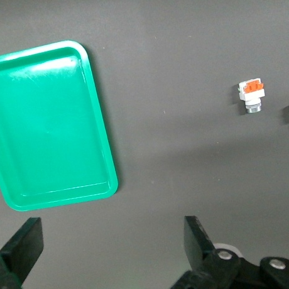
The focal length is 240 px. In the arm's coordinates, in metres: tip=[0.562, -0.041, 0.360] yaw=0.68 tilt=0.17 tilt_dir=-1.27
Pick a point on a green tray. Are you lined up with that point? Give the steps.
Green tray: pixel (36, 122)
Spot straight below the gripper: (135, 128)
Gap right in the picture ≈ -0.210 m
Gap up in the picture ≈ 0.017 m
Picture right, in the arm's axes = (cos(yaw), sin(yaw)) = (cos(0.68), sin(0.68)) = (0.778, 0.629)
Picture up, in the arm's axes = (-sin(yaw), cos(yaw)) = (-0.629, 0.778)
Move = gap right × picture right + gap up × picture up = -0.210 × (0.778, 0.629) + 0.017 × (-0.629, 0.778) = (-0.174, -0.119) m
New position = tip + move = (0.562, -0.041) + (-0.174, -0.119) = (0.388, -0.160) m
Distance to move = √((-0.174)² + (-0.119)²) = 0.211 m
Lined up (within 0.02 m)? 0.211 ≥ 0.02, so no
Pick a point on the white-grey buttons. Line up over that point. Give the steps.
White-grey buttons: pixel (251, 94)
Spot straight below the gripper: (135, 128)
Gap right in the picture ≈ 0.223 m
Gap up in the picture ≈ 0.072 m
Picture right, in the arm's axes = (cos(yaw), sin(yaw)) = (cos(0.68), sin(0.68)) = (0.778, 0.629)
Picture up, in the arm's axes = (-sin(yaw), cos(yaw)) = (-0.629, 0.778)
Move = gap right × picture right + gap up × picture up = 0.223 × (0.778, 0.629) + 0.072 × (-0.629, 0.778) = (0.128, 0.196) m
New position = tip + move = (0.562, -0.041) + (0.128, 0.196) = (0.690, 0.155) m
Distance to move = √(0.128² + 0.196²) = 0.234 m
Lined up to begin with (within 0.02 m)? 0.234 ≥ 0.02, so no
